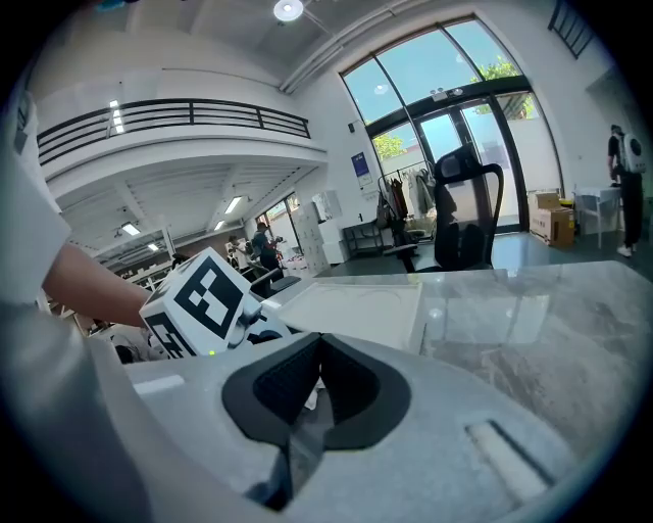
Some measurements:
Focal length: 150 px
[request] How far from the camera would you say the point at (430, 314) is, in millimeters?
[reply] 262 millimeters
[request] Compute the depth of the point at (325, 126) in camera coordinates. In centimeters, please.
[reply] 296.5 centimeters
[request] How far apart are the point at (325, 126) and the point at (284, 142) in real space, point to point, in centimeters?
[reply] 135.0 centimeters
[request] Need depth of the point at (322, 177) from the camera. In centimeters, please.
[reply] 352.7 centimeters
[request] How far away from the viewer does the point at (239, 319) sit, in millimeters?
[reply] 139 millimeters
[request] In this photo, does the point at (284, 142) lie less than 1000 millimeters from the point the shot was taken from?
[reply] No
